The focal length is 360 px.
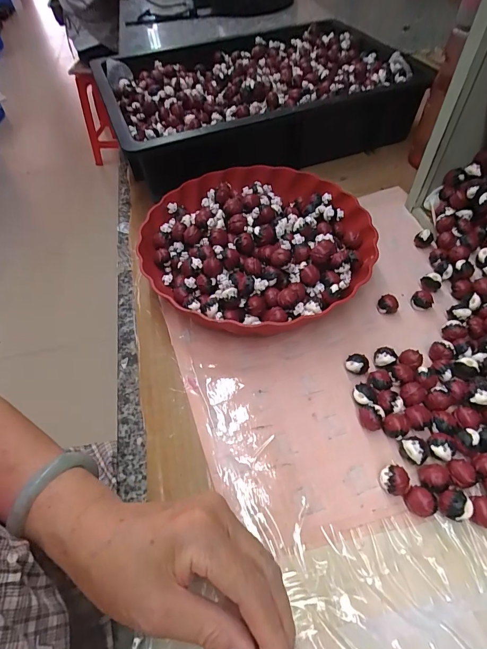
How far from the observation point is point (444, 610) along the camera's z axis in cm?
22.4

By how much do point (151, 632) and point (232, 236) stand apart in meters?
0.316

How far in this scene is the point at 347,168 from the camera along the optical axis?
0.546 m

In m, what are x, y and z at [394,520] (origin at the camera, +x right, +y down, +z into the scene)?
(0.108, 0.141, 0.255)

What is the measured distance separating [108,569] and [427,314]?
34.5cm

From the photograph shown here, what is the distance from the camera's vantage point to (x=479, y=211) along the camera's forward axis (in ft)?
1.287

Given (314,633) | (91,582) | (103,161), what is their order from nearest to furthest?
1. (91,582)
2. (314,633)
3. (103,161)

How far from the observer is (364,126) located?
51.7 cm

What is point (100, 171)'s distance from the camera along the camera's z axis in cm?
237.1

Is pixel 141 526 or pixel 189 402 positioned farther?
pixel 189 402

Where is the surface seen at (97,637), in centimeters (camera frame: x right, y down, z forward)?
(-10.4, 22.4, 25.4)

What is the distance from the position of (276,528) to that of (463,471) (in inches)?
5.62

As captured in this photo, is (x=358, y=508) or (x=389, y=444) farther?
(x=389, y=444)

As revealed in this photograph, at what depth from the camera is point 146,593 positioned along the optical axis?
182mm

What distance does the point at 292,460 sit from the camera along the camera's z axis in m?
0.282

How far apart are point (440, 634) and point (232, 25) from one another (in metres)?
1.587

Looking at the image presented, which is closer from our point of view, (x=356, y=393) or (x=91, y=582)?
(x=91, y=582)

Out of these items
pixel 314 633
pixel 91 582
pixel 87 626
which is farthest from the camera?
pixel 87 626

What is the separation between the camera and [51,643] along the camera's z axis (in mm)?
191

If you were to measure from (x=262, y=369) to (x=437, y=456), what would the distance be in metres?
0.155

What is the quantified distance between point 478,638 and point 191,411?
24.0 centimetres

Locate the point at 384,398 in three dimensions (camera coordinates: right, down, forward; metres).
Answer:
(0.117, 0.061, 0.295)

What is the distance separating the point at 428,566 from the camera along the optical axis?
238 millimetres
